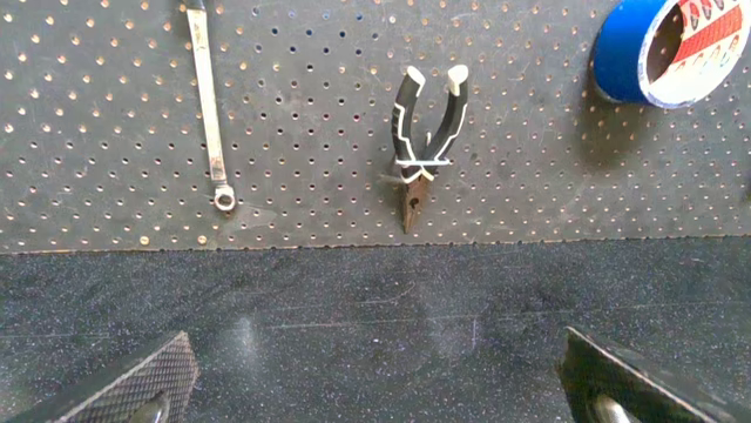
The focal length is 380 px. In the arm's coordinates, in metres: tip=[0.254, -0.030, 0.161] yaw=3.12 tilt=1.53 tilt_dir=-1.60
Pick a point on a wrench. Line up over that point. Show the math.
Wrench: at (208, 106)
Going straight down, the gripper lands: below the picture
Error right in the picture ~ -0.141 m
Error up in the picture ~ 0.229 m
Picture right, in the arm's axes = (cos(yaw), sin(yaw)) = (cos(3.12), sin(3.12)) = (-1.000, 0.022)
Picture up, in the arm's axes = (-sin(yaw), cos(yaw)) = (-0.022, -1.000)
Move = error right * picture right + error up * picture up = -0.141 * (-1.000, 0.022) + 0.229 * (-0.022, -1.000) = (0.136, -0.232) m
Goal = tip + move = (0.254, -0.030) + (0.136, -0.232) = (0.390, -0.262) m
Length of the move = sqrt(0.136**2 + (-0.232)**2) = 0.269 m
Lined up before moving (within 0.02 m)? 0.269 >= 0.02, so no
